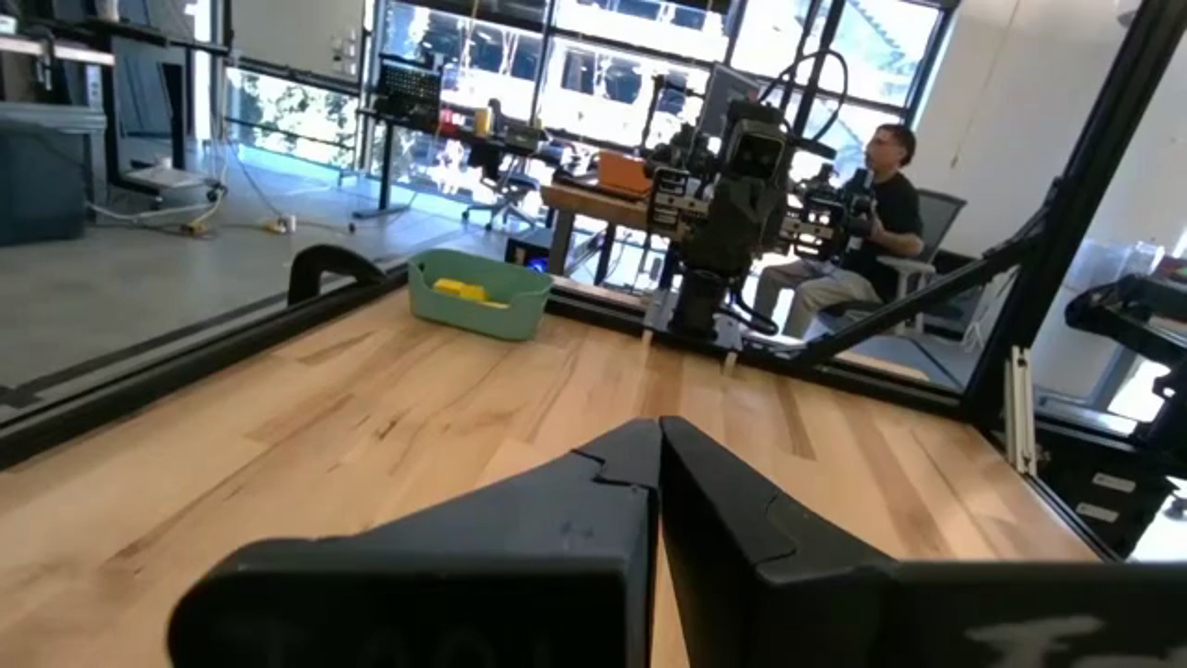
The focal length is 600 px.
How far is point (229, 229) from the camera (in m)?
3.719
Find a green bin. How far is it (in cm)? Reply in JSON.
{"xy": [434, 266], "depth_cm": 71.6}
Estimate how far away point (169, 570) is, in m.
0.285
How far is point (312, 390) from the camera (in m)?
0.468
